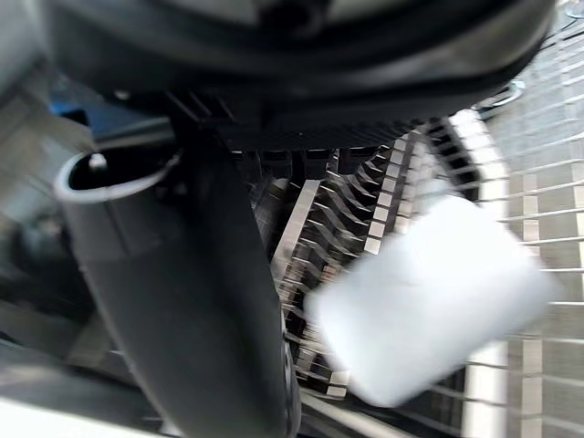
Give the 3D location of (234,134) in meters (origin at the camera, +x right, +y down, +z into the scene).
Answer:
(-0.015, -0.020, 0.065)

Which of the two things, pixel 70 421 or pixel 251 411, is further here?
pixel 70 421

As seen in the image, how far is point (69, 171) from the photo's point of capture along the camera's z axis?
0.160ft

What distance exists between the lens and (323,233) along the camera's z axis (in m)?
0.290

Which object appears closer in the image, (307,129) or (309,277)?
(307,129)

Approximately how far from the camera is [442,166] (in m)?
0.472

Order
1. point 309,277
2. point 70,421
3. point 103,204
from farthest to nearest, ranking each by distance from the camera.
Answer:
point 309,277
point 70,421
point 103,204

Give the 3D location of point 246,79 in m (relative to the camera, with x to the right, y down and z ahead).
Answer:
(-0.009, -0.026, 0.051)

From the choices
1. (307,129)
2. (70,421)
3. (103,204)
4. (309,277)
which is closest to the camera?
(103,204)

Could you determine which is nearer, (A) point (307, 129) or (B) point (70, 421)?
(A) point (307, 129)

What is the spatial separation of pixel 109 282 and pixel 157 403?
0.121ft

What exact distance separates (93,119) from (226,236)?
31mm

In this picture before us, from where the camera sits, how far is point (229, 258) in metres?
0.061

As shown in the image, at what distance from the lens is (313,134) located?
71 millimetres

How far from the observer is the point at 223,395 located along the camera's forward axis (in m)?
0.069

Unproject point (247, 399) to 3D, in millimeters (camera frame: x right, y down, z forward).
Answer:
(-13, 47, 74)

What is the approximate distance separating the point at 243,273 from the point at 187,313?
1.4 cm

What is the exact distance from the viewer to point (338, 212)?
1.007 ft

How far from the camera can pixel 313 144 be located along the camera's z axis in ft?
0.255

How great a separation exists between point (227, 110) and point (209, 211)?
0.068 feet

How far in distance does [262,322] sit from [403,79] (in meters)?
0.064

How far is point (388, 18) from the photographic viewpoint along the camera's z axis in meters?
0.045
